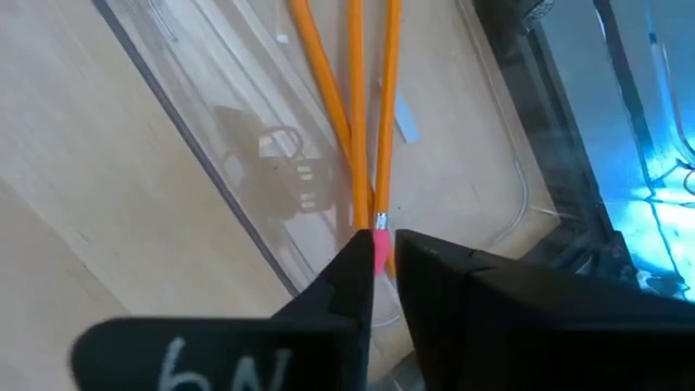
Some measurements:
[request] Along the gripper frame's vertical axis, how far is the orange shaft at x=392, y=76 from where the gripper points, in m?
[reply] 0.049 up
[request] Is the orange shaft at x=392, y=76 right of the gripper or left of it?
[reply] right
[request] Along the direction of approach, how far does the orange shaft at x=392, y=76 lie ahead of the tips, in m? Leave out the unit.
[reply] 0.089
